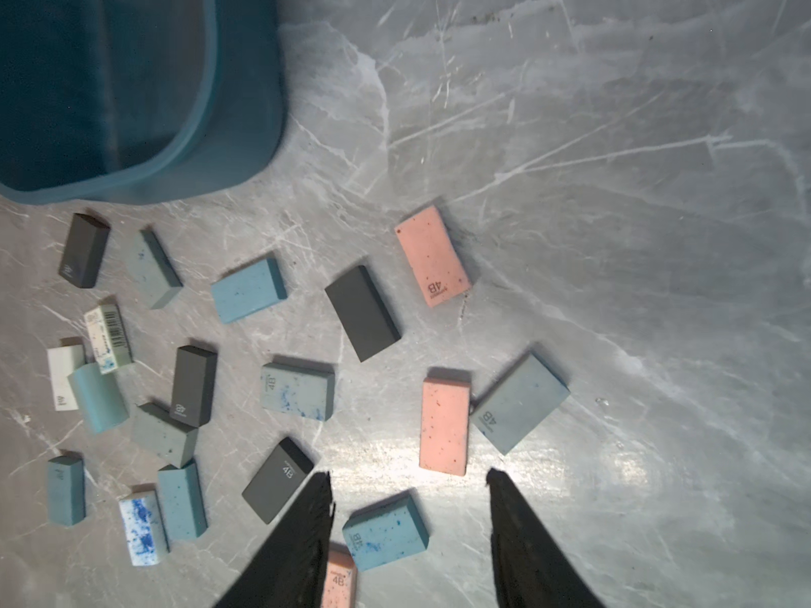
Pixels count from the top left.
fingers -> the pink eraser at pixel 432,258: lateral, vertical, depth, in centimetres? 1.0 to the right, then 2.6 up, then 10.3 forward
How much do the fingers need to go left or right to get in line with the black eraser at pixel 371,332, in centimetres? 2.2 to the left
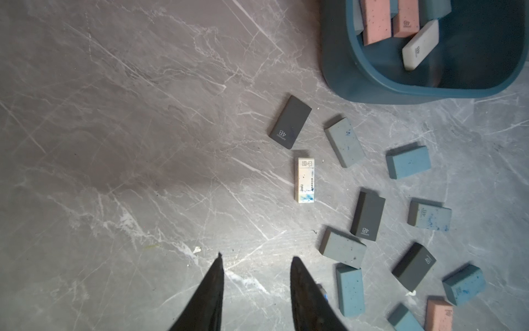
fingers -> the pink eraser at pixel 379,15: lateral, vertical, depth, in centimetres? 12.1 to the right, then 12.7 up, then 16.5 forward
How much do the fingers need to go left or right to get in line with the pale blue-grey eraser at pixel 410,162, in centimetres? 16.6 to the right
